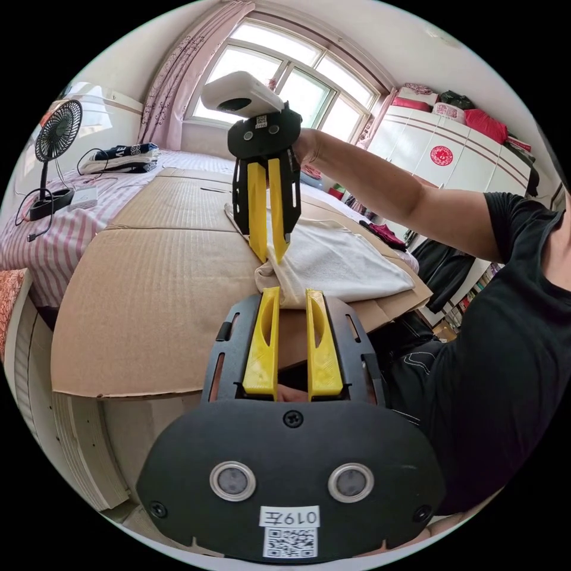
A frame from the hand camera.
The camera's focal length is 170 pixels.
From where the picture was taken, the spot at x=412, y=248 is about 105 inches away.
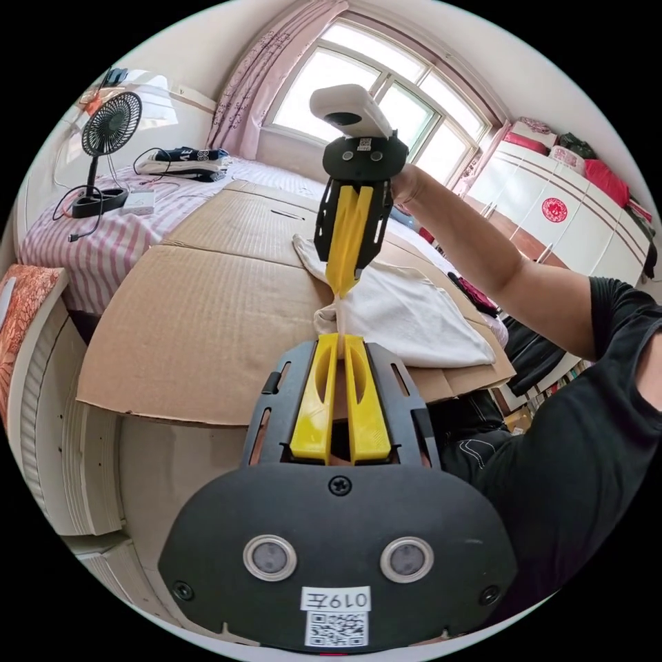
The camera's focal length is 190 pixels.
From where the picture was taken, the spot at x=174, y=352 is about 8 inches away.
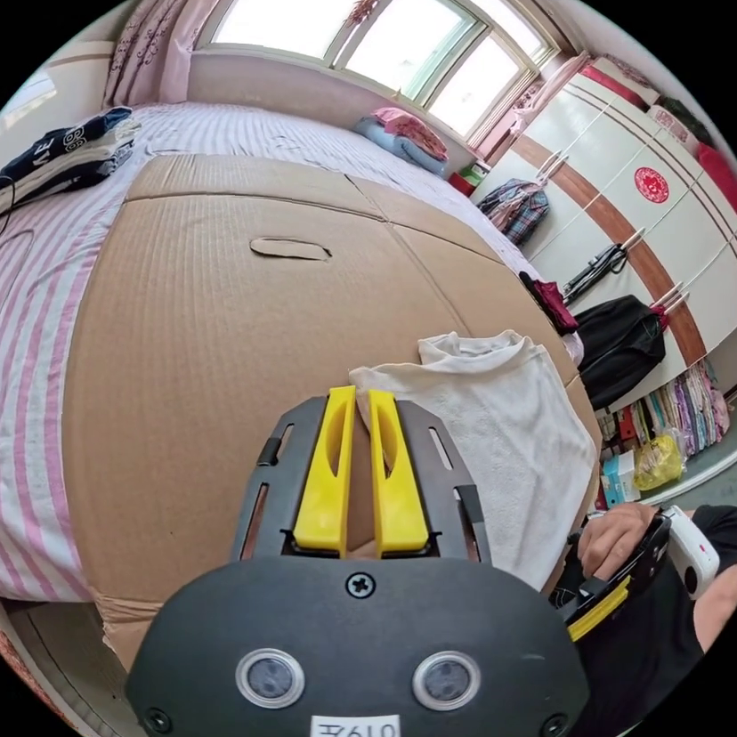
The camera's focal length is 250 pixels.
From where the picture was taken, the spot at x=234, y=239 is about 15 inches away.
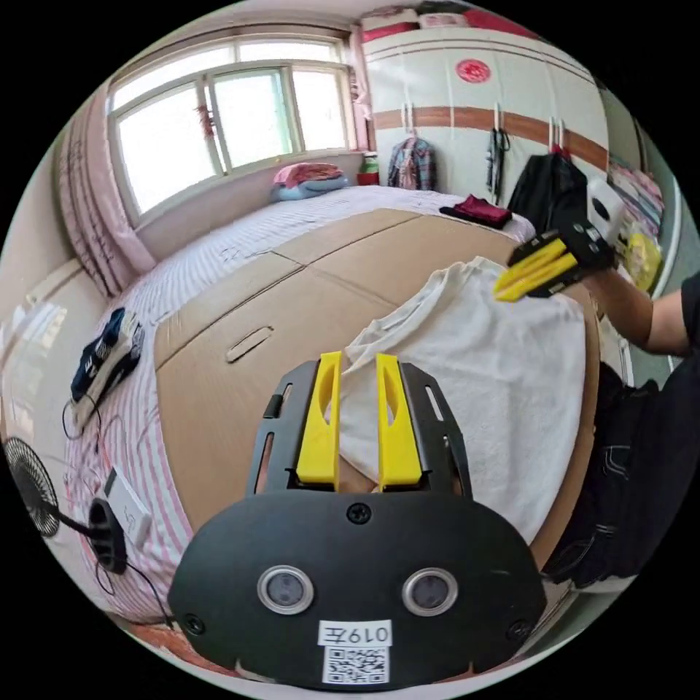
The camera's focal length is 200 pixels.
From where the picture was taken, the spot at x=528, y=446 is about 6 inches away.
